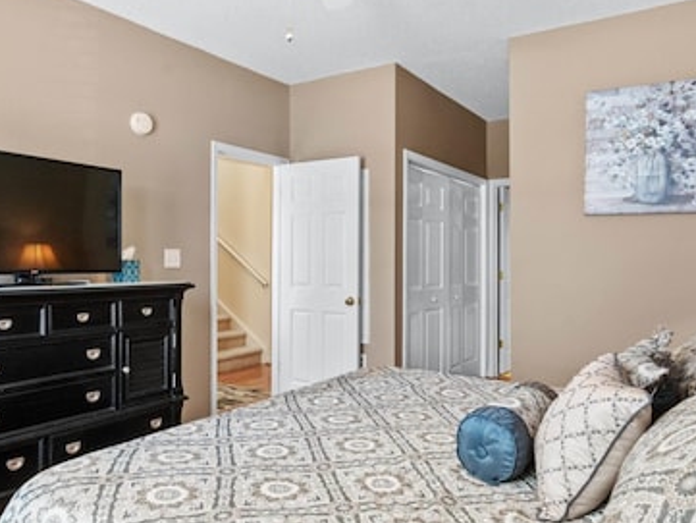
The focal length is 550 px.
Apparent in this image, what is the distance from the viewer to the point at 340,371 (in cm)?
423

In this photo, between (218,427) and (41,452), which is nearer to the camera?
(218,427)

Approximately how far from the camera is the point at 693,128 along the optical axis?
124 inches

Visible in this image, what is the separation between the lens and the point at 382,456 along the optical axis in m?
1.55

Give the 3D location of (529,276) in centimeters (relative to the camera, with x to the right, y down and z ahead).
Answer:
(120, 10, 367)

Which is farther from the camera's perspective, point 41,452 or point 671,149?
point 671,149

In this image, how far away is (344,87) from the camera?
444 centimetres

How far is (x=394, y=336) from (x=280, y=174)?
1604mm

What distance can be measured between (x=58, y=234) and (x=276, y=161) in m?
2.06

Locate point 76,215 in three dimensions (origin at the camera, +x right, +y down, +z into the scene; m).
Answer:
(-1.42, -0.24, 2.89)

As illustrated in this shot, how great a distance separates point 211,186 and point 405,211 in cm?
149

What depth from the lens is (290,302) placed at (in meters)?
4.49

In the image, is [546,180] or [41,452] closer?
[41,452]

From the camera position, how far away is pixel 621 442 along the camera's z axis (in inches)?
47.0

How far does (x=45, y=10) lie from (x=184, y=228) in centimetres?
149

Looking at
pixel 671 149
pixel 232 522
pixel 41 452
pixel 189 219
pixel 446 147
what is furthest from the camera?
pixel 446 147

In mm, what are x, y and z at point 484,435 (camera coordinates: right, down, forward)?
(348, 443, 1410)

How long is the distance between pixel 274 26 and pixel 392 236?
169 cm

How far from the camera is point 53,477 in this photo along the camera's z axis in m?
1.35

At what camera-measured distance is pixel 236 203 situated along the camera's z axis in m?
7.02

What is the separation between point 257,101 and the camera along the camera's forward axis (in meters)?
4.41

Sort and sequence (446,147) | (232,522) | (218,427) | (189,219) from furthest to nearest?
(446,147), (189,219), (218,427), (232,522)

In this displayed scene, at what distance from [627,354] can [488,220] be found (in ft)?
13.7
